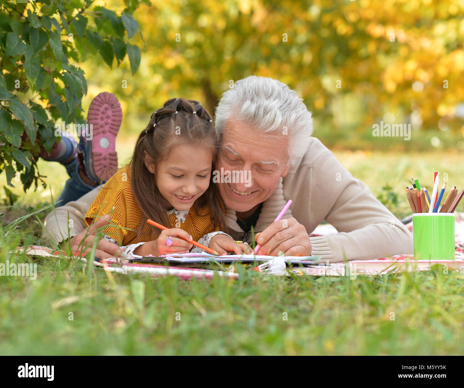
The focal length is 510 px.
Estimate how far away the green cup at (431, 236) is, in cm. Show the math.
Edge pixels: (433, 212), (433, 260)
Physical span ≈ 23.0 cm
Apparent span = 260 − 212 = 48 px
Distance from the camera = focal length × physical span ÷ apparent span = 510 × 23.0 ÷ 48 = 244.4 cm
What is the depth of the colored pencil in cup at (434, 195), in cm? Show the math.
Edge pixels: (438, 173), (430, 213)
Physical span ≈ 20.1 cm
Apparent span = √((438 − 430)² + (213 − 173)²) = 41 px
Distance from the camera = focal length × physical span ÷ apparent span = 510 × 20.1 ÷ 41 = 250.0 cm
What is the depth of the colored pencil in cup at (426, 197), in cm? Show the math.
Edge pixels: (423, 187), (429, 207)
Physical span ≈ 10.4 cm
Apparent span = √((429 − 423)² + (207 − 187)²) = 21 px
Distance from the camera = focal length × physical span ÷ apparent span = 510 × 10.4 ÷ 21 = 252.6 cm
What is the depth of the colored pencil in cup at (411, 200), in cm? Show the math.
Edge pixels: (406, 186), (414, 213)
Physical span ≈ 13.9 cm
Apparent span = √((414 − 406)² + (213 − 186)²) = 28 px
Distance from the camera = focal length × physical span ÷ apparent span = 510 × 13.9 ÷ 28 = 253.2 cm
